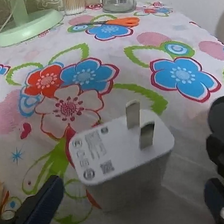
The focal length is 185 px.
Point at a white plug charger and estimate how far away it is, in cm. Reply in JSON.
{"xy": [122, 159], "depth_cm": 7.8}
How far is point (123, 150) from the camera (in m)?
0.081
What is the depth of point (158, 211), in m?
0.113
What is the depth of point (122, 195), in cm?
9.6
